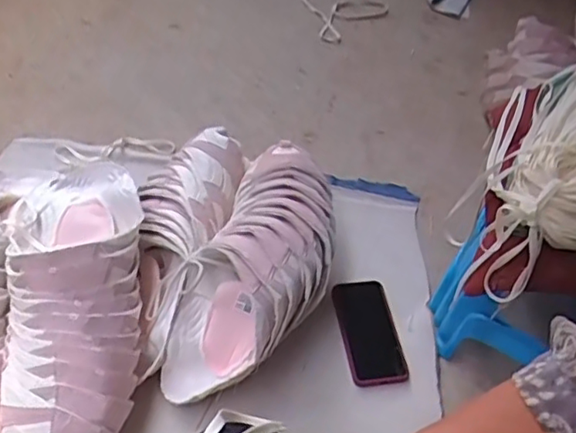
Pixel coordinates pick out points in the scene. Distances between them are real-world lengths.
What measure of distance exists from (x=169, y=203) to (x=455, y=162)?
53.5 centimetres

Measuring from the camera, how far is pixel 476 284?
70.5 cm

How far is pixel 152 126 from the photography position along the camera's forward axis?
1155mm

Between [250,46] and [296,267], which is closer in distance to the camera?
[296,267]

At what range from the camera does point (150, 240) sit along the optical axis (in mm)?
834

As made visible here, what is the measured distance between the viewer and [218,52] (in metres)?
1.285

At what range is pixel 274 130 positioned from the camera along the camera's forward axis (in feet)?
4.001

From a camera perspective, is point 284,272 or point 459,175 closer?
point 284,272

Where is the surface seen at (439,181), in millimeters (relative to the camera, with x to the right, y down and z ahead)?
(284, -66, 1128)

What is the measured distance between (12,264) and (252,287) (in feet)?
1.018

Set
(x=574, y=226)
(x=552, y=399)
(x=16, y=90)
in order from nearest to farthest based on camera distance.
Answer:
1. (x=552, y=399)
2. (x=574, y=226)
3. (x=16, y=90)

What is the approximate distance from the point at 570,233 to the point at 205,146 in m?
0.542

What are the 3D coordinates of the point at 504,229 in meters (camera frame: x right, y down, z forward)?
(0.239, 0.014, 0.664)

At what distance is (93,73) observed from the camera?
1237mm

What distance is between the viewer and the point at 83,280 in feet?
2.409

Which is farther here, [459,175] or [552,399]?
[459,175]

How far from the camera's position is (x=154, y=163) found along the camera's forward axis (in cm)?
108.3

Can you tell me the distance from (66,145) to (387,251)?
2.019ft

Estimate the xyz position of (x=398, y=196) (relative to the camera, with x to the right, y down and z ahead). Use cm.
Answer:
(20.5, -3.8, 112.3)

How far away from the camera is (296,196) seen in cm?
87.5

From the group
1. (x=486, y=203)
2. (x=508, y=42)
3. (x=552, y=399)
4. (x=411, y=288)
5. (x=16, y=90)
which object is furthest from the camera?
(x=508, y=42)

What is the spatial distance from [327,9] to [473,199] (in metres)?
0.924

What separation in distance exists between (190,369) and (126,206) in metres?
0.236
